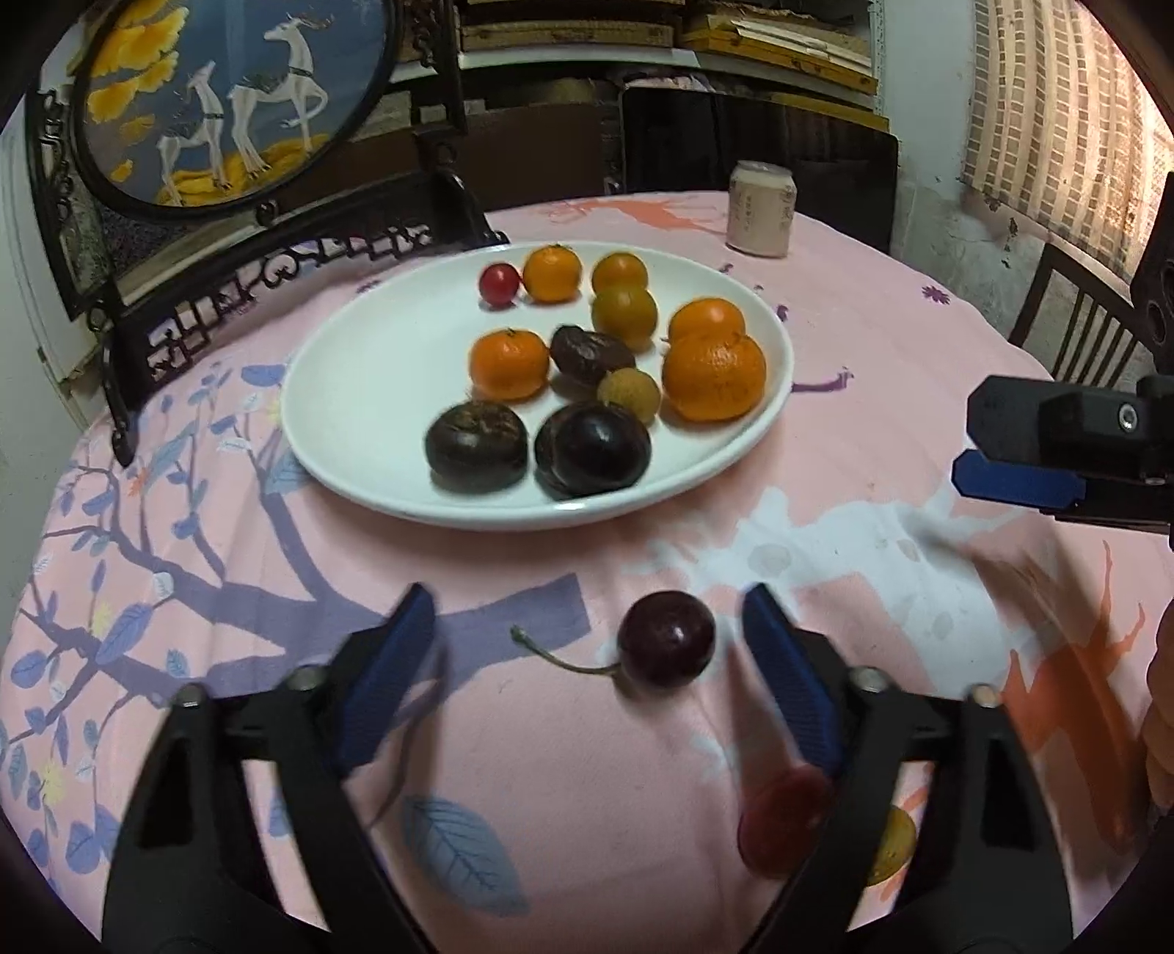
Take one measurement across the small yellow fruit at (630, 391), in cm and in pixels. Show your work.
True size ≈ 2.5 cm
Opposite edges: (605, 378), (659, 407)
Apparent size = √((659 - 605)² + (407 - 378)²) = 61 px
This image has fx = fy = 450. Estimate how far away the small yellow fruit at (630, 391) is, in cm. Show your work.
Distance from the camera = focal length · true size / apparent size = 450 · 2.5 / 61 = 18.4 cm
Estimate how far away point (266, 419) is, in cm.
22.2
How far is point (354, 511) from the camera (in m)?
0.171
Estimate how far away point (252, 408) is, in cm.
22.9
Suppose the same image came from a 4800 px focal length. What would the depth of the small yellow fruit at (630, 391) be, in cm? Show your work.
Distance from the camera = focal length · true size / apparent size = 4800 · 2.5 / 61 = 196.7 cm
